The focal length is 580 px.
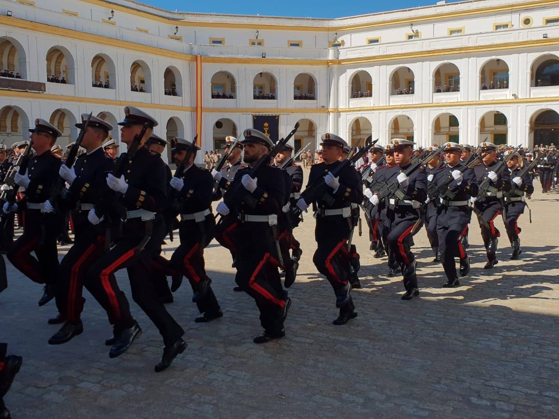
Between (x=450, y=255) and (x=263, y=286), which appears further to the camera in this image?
(x=450, y=255)

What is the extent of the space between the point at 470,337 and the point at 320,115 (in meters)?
40.9

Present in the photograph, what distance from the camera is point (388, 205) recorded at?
8.10 m

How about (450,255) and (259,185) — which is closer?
(259,185)

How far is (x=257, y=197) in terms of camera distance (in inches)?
220

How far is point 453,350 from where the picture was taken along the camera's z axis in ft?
17.5

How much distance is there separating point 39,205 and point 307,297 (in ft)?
11.1

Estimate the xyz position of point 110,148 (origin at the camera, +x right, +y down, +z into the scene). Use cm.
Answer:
(-303, -110, 1040)

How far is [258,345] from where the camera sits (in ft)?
18.0

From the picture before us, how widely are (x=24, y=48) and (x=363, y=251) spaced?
26.2 meters

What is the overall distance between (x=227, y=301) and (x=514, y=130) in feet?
125

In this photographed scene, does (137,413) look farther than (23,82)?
No

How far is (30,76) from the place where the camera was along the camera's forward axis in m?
30.8

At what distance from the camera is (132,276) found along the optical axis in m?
5.00

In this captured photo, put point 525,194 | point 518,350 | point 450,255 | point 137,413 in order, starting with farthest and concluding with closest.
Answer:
point 525,194 → point 450,255 → point 518,350 → point 137,413

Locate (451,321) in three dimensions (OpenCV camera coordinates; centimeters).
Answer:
(184, 120, 630)

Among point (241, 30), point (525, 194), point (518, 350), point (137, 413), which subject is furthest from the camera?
point (241, 30)

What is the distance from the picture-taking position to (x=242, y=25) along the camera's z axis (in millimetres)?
49693

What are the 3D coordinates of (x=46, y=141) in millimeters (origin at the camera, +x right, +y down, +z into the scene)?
(-2465, -717, 6132)

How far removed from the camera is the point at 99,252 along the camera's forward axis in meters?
5.43

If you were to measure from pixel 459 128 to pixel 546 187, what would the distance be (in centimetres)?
1916

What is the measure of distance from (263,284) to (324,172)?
157 centimetres

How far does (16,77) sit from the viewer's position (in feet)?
102
